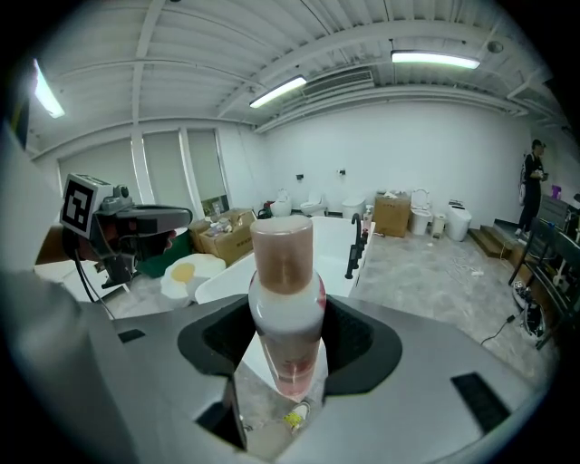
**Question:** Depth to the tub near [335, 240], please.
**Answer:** 1.54 m.

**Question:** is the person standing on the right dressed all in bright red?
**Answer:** no, they're in dark clothes

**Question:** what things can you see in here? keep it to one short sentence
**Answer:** there's a bottle in the gripper, a bathtub, some toilets, cardboard boxes, a fried-egg-shaped mat, another gripper and a person.

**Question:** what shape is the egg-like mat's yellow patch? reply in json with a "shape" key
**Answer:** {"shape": "round"}

